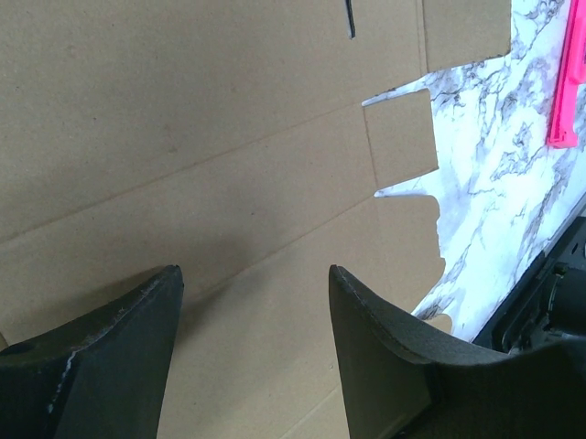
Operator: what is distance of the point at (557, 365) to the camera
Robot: 3.7 cm
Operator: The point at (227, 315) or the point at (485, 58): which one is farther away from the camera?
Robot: the point at (485, 58)
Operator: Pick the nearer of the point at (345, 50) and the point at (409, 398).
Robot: the point at (409, 398)
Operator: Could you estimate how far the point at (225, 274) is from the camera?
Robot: 16.5 cm
